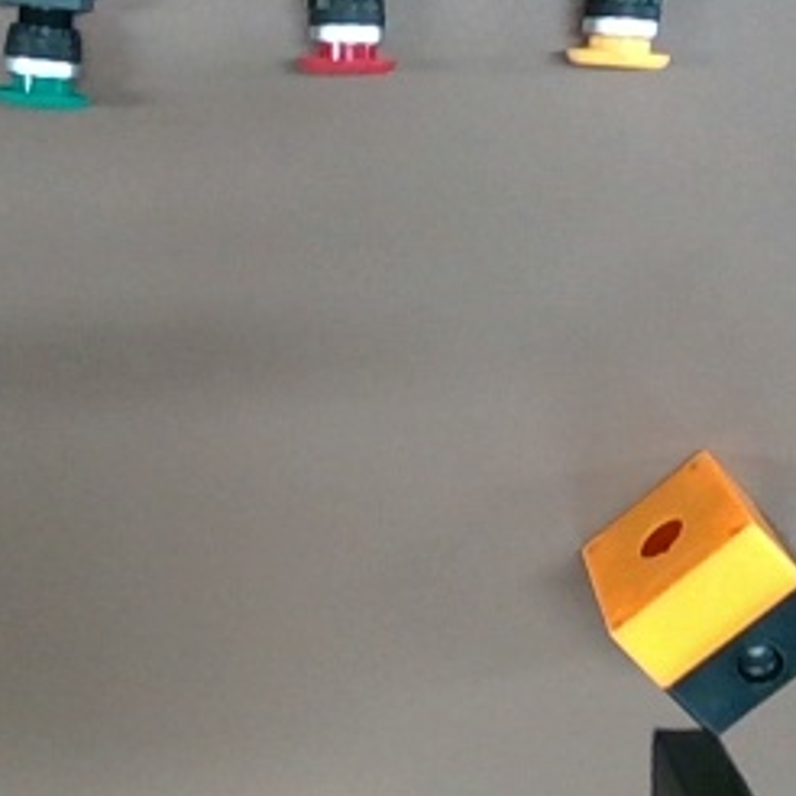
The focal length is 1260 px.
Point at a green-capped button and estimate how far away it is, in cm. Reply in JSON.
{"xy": [40, 8], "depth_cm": 47.3}
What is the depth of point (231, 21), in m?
0.494
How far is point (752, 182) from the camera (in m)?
0.510
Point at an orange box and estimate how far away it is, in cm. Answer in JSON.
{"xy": [707, 593], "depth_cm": 48.2}
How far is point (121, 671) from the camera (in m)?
0.574
